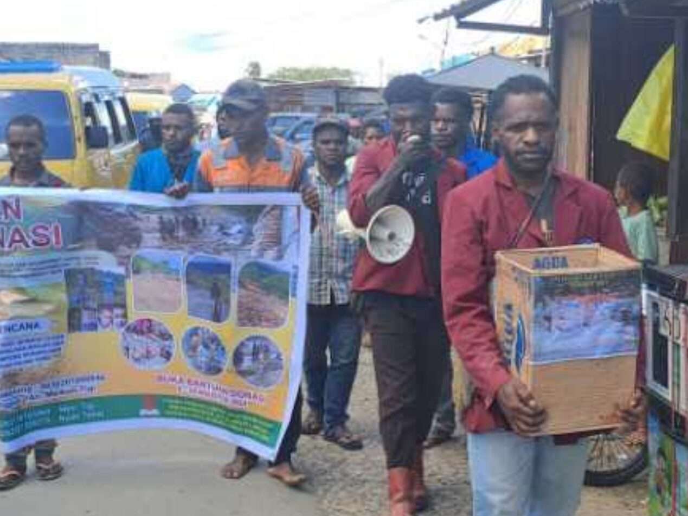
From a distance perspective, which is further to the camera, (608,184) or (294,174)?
(608,184)

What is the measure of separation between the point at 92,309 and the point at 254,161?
3.66 ft

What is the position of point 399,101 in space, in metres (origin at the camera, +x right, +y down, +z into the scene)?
(0.27, -0.76, 4.88)

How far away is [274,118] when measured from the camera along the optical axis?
24277mm

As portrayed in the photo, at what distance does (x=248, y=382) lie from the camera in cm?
514

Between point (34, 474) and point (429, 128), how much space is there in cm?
275

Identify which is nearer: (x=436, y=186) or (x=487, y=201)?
(x=487, y=201)

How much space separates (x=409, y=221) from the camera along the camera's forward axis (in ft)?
14.7

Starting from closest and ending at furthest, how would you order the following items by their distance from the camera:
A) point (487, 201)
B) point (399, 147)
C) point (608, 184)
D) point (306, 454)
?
point (487, 201), point (399, 147), point (306, 454), point (608, 184)

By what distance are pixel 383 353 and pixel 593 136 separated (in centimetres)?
488

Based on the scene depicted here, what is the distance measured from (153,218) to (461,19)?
23.0 feet

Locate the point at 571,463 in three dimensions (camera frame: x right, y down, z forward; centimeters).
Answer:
(73, 66, 326)

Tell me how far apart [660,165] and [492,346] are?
5603mm

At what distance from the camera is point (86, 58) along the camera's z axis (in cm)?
3892

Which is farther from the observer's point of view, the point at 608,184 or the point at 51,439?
the point at 608,184

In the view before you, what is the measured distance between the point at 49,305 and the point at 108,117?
737cm

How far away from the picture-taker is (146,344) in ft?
17.0

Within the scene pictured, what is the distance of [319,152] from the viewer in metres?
5.87

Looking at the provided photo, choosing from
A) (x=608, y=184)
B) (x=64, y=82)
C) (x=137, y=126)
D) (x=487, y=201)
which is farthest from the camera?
(x=137, y=126)

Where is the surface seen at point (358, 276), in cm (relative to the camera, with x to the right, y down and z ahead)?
(7, 8, 463)

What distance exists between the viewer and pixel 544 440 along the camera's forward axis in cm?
322

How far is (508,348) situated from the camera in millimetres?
3051

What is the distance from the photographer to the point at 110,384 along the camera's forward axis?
519cm
